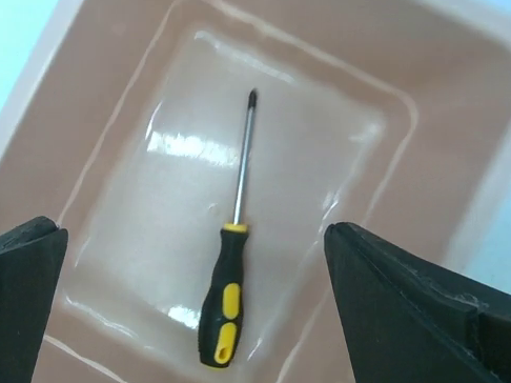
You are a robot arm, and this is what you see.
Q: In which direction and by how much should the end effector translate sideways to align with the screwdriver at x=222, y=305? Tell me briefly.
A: About 0.7 inches to the right.
